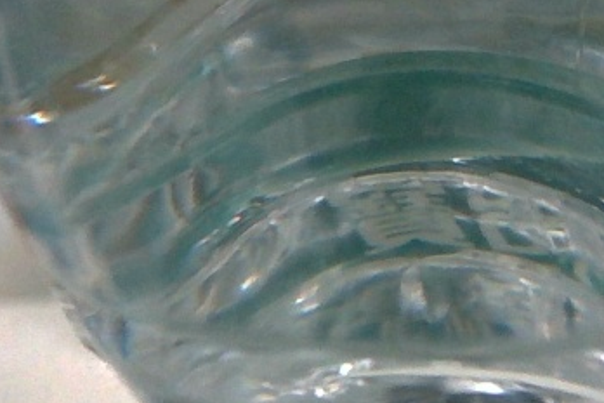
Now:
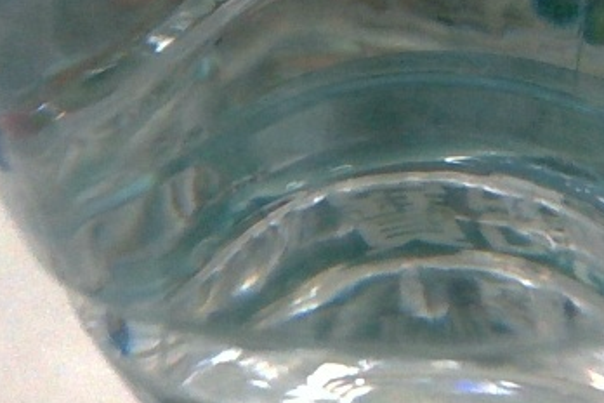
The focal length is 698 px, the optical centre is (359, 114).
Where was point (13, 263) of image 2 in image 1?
[81, 384]
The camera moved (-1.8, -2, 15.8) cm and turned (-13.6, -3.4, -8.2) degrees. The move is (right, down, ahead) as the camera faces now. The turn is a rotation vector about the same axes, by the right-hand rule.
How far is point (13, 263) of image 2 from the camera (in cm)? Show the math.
Same point in image 1: (81, 384)
Lens distortion: small
Without the rotation = (81, 384) rotated by (13.6, 3.4, 8.2) degrees = (120, 168)
Shift in x = 120 - 13 = 107 px
Pixels from centre = 120 - 359 = -239 px
Depth = (focal length * move right - pixels from centre * move ahead) / shift = (698 * (-1.8) - (-239) * 15.8) / 107 = (-1256.4 - (-3776.2)) / 107 = 2519.8 / 107 = 23.5 cm
